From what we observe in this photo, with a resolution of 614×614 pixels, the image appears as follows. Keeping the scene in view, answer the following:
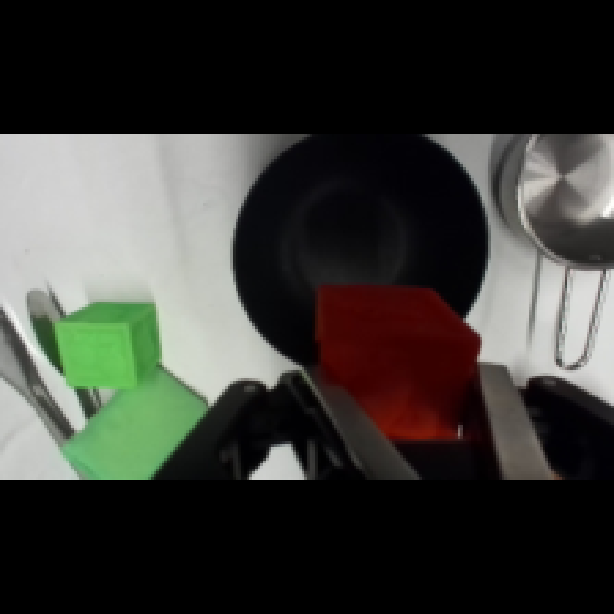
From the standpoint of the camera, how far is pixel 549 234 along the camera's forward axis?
0.282 metres

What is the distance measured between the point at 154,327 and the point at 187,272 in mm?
60

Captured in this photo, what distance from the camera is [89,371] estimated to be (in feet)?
0.871

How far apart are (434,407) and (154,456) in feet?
0.874

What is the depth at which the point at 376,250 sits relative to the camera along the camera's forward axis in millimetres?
289

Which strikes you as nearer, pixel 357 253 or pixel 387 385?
pixel 387 385

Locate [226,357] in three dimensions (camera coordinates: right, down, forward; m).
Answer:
(-0.079, 0.045, 0.318)

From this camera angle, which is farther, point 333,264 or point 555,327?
point 555,327

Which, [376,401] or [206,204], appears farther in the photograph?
[206,204]

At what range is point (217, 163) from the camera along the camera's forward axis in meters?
0.269

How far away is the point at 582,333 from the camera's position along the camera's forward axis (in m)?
0.317

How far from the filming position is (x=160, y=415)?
30.0 centimetres

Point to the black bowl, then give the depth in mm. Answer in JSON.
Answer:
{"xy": [360, 226], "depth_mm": 283}

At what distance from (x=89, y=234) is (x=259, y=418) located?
0.875ft

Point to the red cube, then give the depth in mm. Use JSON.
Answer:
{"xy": [396, 360], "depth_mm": 111}

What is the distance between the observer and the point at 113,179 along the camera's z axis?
0.889 feet

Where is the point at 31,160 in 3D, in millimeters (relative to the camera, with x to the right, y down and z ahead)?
(-223, -122, 266)

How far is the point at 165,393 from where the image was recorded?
309 millimetres

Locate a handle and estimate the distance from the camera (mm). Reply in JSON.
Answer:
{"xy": [563, 338], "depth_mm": 305}

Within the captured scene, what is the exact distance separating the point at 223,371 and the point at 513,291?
28.3 cm
